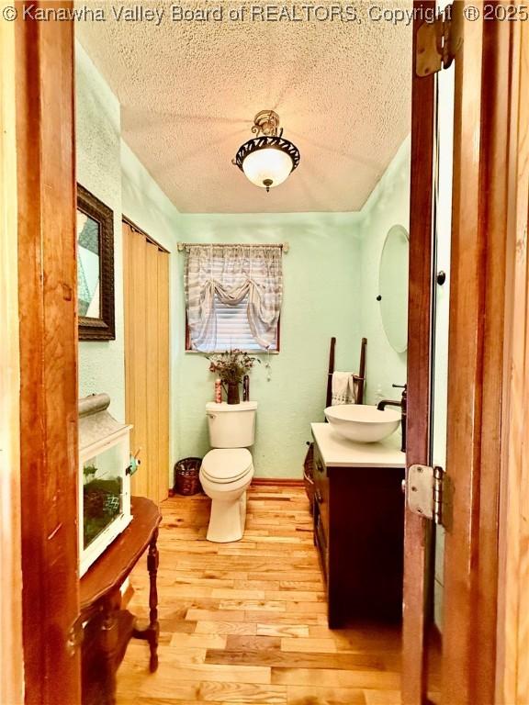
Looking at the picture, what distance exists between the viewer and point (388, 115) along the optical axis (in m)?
1.44

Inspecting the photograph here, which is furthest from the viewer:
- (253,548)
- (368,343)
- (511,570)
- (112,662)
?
(368,343)

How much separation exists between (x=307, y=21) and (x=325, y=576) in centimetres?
239

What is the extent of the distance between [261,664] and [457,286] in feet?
5.28

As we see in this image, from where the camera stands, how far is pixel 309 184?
2086 mm

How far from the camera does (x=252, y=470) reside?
2.08 meters

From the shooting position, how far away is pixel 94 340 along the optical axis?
1.24 meters

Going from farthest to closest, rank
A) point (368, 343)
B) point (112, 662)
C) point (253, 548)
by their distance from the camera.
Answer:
point (368, 343)
point (253, 548)
point (112, 662)

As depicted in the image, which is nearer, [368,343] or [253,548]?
[253,548]

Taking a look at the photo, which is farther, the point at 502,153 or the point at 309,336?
the point at 309,336

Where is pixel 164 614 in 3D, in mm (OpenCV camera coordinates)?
(-482, 1269, 1426)

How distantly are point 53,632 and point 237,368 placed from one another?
7.27ft

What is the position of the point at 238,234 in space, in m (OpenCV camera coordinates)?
(-0.24, -1.06, 2.65)

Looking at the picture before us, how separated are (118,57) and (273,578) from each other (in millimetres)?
2553

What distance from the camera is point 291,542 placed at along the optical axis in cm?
193

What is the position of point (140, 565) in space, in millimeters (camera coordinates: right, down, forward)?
(-746, 1275, 1768)

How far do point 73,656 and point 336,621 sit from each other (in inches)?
52.8

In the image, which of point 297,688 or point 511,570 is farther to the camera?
point 297,688

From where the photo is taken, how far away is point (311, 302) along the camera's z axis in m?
2.70

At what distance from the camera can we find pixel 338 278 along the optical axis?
2.67 m

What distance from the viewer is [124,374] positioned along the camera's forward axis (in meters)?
1.60

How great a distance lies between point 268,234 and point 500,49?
7.84ft

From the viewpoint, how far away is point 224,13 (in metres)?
0.99
